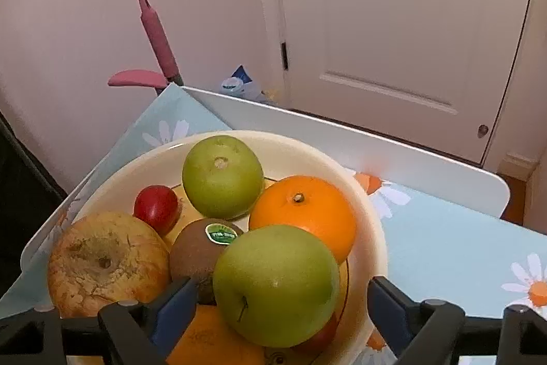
Suppose the kiwi seen at (202, 241) is centered in the frame; which way should the camera turn to center the small orange fruit seen at (303, 202) instead, right or left?
1. right
2. left
1

With the origin at the kiwi seen at (202, 241) and x increasing to the left in the image, is the small orange fruit seen at (303, 202)'s x coordinate positive or negative?
1. negative
2. positive
1

